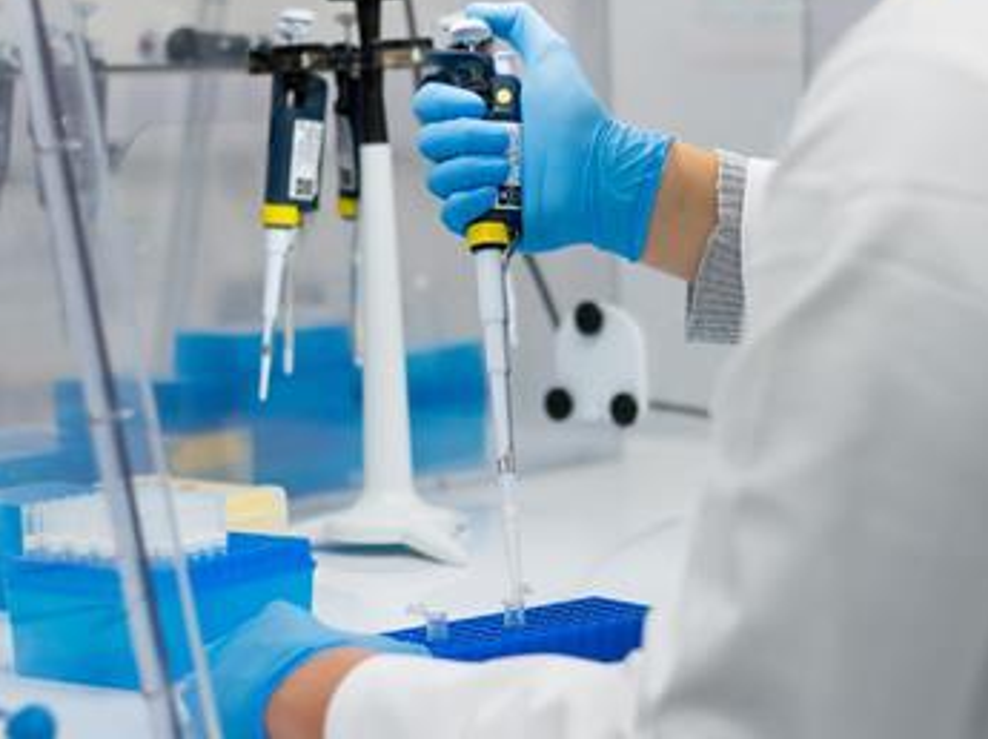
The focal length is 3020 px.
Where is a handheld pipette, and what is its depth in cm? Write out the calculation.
Location: (491, 259)
Opposite edges: (479, 24), (519, 625)
Apparent span = √((519 - 479)² + (625 - 24)²) = 602 px
True span ≈ 27.9 cm
Depth = focal length × true span / apparent span = 3020 × 27.9 / 602 = 140.0 cm
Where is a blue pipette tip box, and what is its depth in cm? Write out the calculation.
Location: (98, 620)
Opposite edges: (12, 634), (313, 571)
Apparent span = √((313 - 12)² + (634 - 571)²) = 308 px
True span ≈ 12.8 cm
Depth = focal length × true span / apparent span = 3020 × 12.8 / 308 = 125.5 cm
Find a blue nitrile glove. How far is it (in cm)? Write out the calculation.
Location: (554, 150)
Opposite edges: (430, 84), (648, 230)
Apparent span = √((648 - 430)² + (230 - 84)²) = 262 px
True span ≈ 12.3 cm
Depth = focal length × true span / apparent span = 3020 × 12.3 / 262 = 141.8 cm
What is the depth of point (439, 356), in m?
1.826
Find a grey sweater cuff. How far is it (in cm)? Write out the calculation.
Location: (723, 264)
Opposite edges: (711, 342), (734, 156)
Apparent span = √((734 - 711)² + (342 - 156)²) = 187 px
True span ≈ 9.1 cm
Depth = focal length × true span / apparent span = 3020 × 9.1 / 187 = 147.0 cm
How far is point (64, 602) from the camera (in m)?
1.259
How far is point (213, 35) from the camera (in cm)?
177.3
